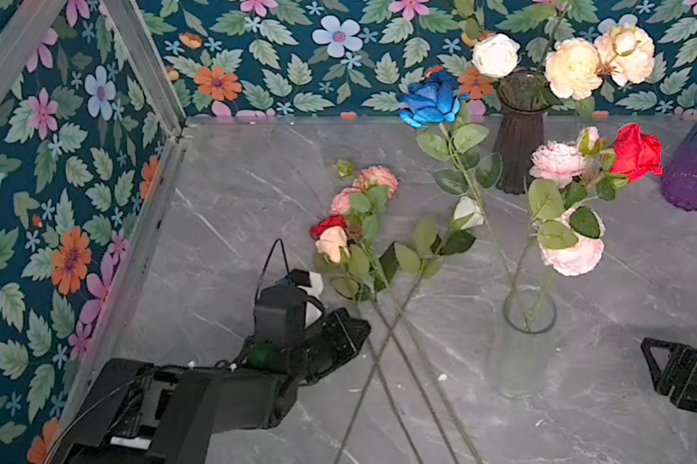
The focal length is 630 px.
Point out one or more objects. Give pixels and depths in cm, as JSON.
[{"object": "dark pink ribbed glass vase", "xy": [520, 97], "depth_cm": 93.0}, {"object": "cream double-bloom flower stem", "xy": [576, 67], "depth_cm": 77.6}, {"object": "pink double carnation stem", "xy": [569, 234], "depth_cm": 64.0}, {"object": "clear glass cup", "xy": [528, 319], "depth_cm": 79.2}, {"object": "red rose stem", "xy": [637, 154], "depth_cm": 59.5}, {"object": "purple ribbed glass vase", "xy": [695, 175], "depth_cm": 110.2}]
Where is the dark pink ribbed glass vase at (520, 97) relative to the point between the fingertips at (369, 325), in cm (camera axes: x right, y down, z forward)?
22.6, -34.1, -0.9
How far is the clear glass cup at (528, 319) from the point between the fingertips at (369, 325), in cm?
26.6
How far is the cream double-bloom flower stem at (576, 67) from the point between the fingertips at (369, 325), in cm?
48.1
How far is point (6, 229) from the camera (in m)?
0.812
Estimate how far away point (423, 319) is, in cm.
96.3
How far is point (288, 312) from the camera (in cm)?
75.1
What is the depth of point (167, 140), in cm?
124.5
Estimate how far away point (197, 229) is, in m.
1.066
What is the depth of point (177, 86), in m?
1.194
